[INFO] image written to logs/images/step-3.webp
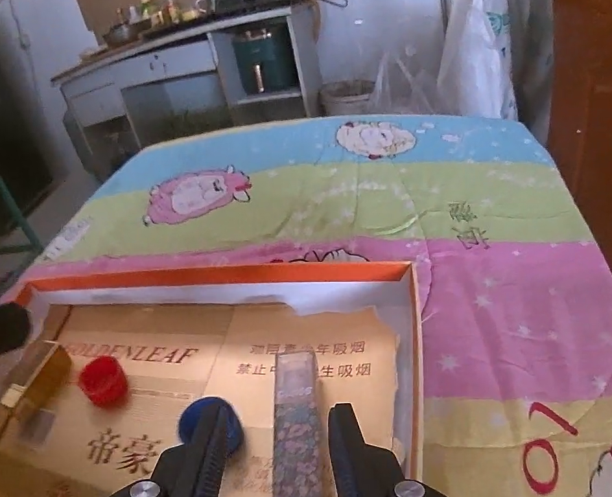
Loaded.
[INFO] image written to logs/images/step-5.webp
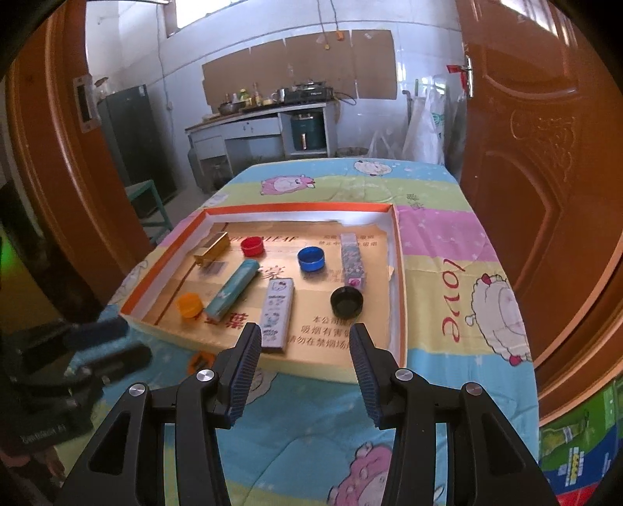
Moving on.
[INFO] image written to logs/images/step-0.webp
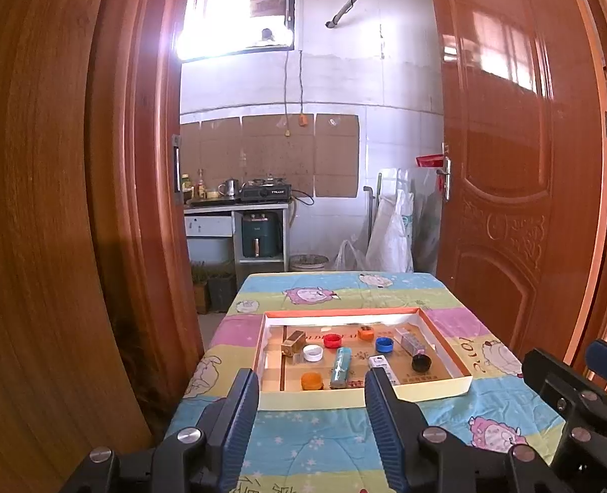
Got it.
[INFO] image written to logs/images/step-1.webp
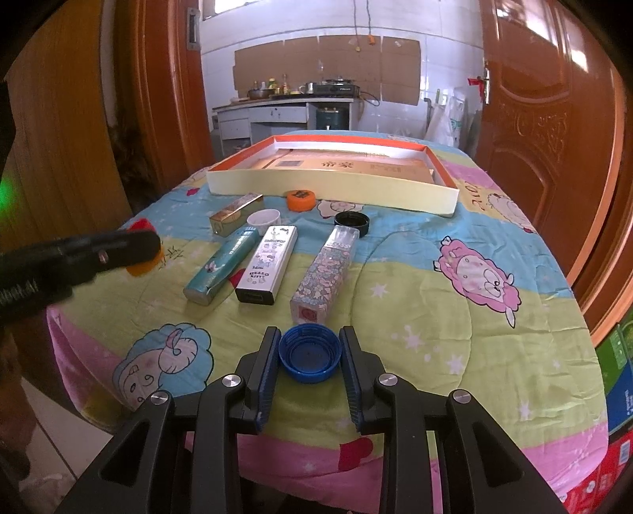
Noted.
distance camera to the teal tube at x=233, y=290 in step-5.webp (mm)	247
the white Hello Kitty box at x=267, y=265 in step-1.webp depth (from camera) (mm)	164
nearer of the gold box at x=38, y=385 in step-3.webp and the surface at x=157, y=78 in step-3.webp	gold box at x=38, y=385 in step-3.webp
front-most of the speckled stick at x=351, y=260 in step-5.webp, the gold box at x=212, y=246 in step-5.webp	speckled stick
